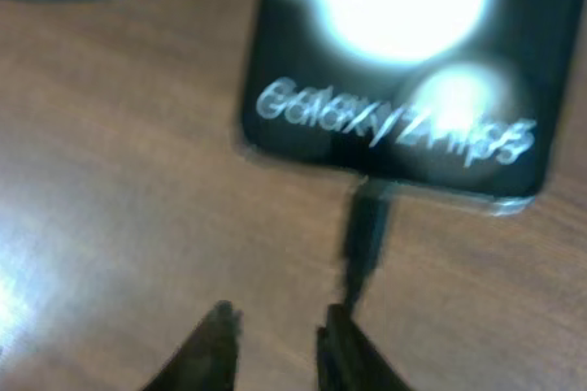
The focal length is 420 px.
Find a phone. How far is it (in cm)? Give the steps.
Pixel: (417, 31)
Endpoints: (259, 11), (566, 77)
Span in pixels = sqrt((566 - 259)^2 + (77 - 11)^2) = 314 px
Actual span ≈ 6.6 cm
Depth = focal length * actual span / span in pixels = 420 * 6.6 / 314 = 8.8 cm
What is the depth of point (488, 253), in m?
0.309
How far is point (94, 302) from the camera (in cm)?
33.0
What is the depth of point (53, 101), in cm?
38.2
